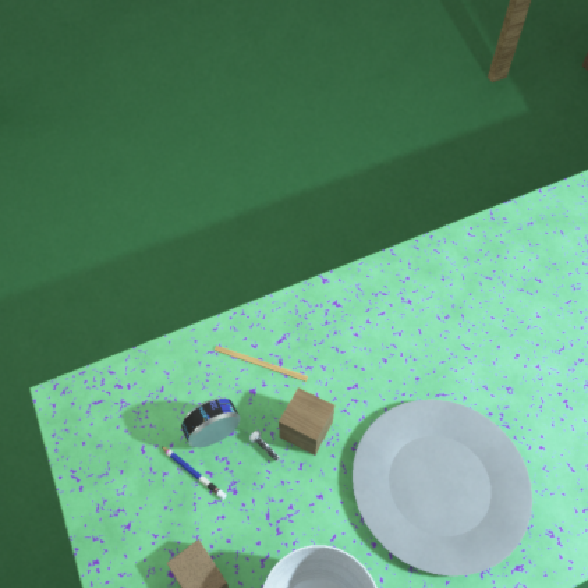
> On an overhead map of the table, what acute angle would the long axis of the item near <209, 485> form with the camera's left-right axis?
approx. 37°
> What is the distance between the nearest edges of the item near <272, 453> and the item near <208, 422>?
approx. 0.024 meters
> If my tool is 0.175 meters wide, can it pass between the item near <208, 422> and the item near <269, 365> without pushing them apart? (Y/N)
N
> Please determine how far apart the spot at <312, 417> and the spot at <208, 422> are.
approx. 0.153 meters
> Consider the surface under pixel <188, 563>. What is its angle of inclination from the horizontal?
approx. 0°
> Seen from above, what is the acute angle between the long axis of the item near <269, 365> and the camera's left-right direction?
approx. 20°
